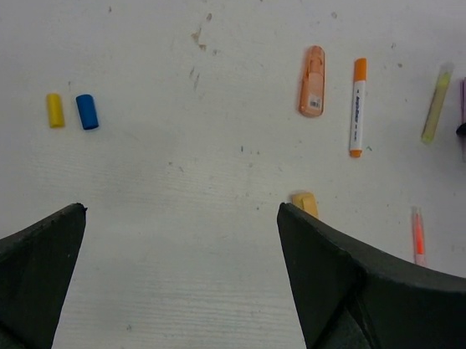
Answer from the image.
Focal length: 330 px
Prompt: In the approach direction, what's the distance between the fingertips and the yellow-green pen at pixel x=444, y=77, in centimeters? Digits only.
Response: 27.7

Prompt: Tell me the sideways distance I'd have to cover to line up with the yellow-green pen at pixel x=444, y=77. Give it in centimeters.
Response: right by 33.0

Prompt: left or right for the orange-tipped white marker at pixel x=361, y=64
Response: right

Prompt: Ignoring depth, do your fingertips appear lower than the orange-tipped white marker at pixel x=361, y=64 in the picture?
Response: yes

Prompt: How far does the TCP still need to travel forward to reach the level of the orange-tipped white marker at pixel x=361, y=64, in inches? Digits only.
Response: 10.2

